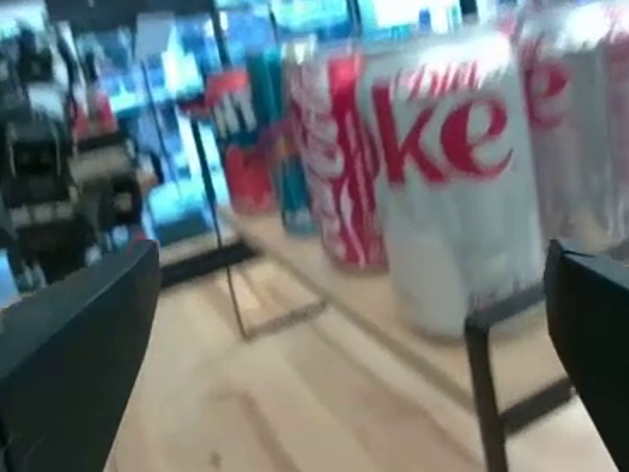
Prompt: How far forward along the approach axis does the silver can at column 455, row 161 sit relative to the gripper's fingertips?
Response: 0.119 meters

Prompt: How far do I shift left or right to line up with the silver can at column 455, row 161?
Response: right: 0.051 meters

